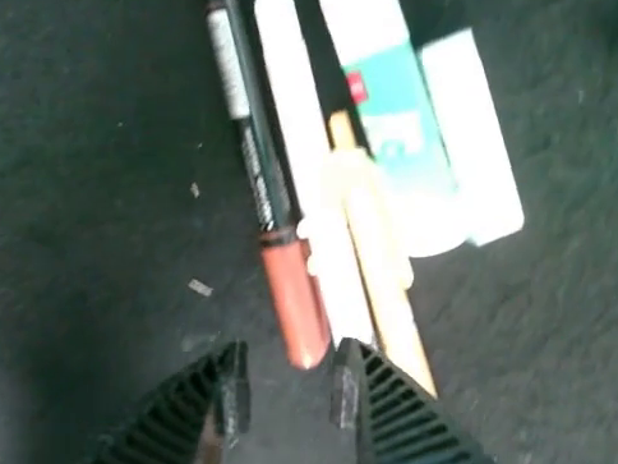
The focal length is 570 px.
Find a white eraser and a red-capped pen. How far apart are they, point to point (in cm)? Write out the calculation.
White eraser: pixel (471, 131), depth ≈ 17.7 cm
Red-capped pen: pixel (252, 174), depth ≈ 17.4 cm
Offset in the image plane ≈ 6.9 cm
Depth offset = 17.7 - 17.4 = 0.3 cm
Total distance = √(offset in the image plane² + depth offset²) = √(6.9² + 0.3²) = 6.9 cm
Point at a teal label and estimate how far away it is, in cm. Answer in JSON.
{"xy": [384, 97], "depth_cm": 16.9}
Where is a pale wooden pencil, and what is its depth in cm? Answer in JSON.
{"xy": [384, 284], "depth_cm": 18.3}
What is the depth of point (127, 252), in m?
0.180
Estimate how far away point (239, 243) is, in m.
0.183
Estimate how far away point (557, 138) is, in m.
0.191
